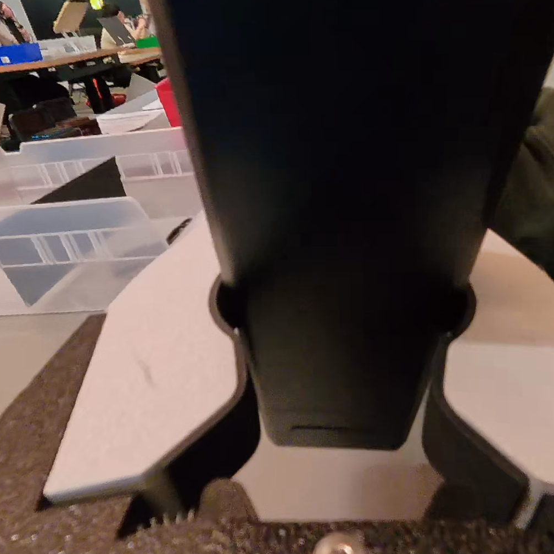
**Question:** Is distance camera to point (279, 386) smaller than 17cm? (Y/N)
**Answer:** Y

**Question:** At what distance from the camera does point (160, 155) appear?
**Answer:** 52.1cm

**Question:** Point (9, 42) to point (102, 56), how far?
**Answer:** 61.3cm

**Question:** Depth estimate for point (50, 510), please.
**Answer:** 6.4cm

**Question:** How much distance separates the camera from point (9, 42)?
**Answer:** 340.5cm

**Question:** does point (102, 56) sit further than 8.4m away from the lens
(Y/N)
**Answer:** N

